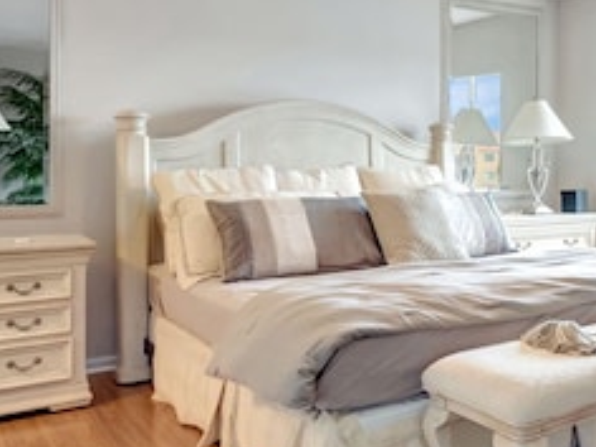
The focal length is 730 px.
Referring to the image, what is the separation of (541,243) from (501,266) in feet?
5.76

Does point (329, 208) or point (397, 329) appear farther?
point (329, 208)

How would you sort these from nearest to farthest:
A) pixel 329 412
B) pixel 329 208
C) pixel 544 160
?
pixel 329 412 < pixel 329 208 < pixel 544 160

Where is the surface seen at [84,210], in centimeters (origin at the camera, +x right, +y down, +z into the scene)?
(-111, -7, 431)

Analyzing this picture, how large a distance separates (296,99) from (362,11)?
0.83 metres

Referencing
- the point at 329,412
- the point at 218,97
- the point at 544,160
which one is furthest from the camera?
the point at 544,160

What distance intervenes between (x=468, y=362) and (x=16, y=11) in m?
3.10

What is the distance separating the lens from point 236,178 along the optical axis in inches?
159

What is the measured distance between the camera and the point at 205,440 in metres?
3.12

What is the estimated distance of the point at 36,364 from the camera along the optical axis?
148 inches

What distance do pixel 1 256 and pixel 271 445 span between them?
1686 mm

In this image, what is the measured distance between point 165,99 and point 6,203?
0.99m

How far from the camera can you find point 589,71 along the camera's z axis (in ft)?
17.8

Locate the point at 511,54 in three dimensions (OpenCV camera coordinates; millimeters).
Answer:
(1694, -1335, 5531)

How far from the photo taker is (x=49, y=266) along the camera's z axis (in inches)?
147

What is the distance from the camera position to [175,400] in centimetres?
359

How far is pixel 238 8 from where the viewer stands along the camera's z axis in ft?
15.1

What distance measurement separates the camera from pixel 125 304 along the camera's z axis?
4108mm

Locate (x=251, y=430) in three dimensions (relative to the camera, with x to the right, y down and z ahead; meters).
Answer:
(-0.15, 0.76, 2.81)

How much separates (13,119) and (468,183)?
9.80 feet

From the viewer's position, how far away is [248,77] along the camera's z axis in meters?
4.65
